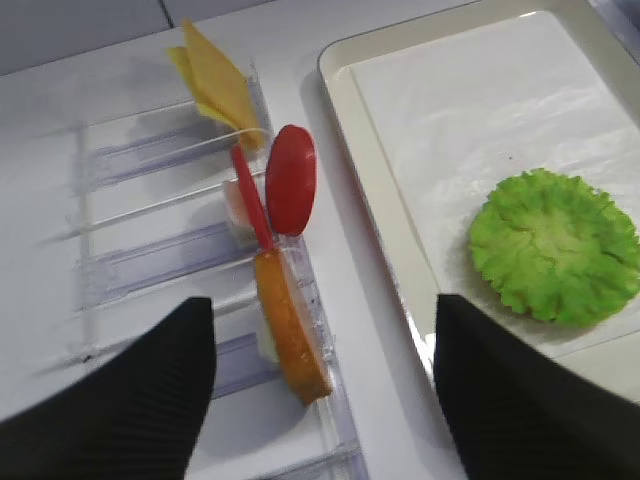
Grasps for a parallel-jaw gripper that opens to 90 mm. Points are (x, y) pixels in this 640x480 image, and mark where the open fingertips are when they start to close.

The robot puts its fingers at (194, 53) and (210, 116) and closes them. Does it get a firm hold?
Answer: No

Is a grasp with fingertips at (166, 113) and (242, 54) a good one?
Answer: Yes

